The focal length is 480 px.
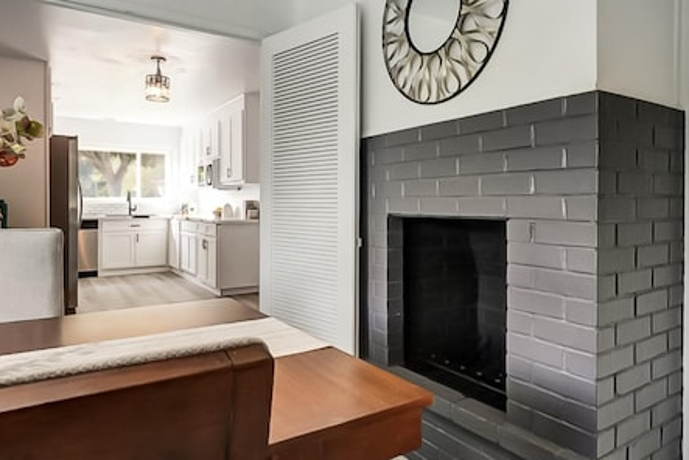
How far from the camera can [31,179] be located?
4.29m

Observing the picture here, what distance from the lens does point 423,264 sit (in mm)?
2306

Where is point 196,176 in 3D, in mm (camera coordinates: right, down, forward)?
(-2108, -778, 7076)

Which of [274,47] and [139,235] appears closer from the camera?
[274,47]

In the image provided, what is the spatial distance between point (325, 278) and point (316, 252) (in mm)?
154

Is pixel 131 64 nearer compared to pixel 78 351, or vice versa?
pixel 78 351

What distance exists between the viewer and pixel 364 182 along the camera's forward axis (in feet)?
7.80

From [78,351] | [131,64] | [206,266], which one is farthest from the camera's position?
[206,266]

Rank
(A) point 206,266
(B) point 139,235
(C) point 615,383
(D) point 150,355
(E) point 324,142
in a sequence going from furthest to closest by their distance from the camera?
(B) point 139,235 → (A) point 206,266 → (E) point 324,142 → (C) point 615,383 → (D) point 150,355

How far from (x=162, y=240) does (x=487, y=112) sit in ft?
21.6

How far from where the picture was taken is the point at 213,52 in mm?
3986

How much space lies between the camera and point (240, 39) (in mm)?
2838

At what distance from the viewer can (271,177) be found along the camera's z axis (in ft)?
9.31

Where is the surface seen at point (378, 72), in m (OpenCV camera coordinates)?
(0.17, -0.75, 2.26)

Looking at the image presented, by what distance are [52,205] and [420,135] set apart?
3.73 m

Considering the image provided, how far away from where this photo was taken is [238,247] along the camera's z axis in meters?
5.64

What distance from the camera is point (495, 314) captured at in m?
2.29

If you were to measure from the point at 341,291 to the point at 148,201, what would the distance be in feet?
20.5

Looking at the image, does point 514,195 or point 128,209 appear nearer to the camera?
point 514,195

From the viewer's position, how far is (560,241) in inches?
56.8

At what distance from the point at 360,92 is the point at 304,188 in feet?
1.99

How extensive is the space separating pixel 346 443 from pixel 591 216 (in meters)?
1.00

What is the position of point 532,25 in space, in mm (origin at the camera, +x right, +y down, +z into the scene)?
(613, -665, 1515)
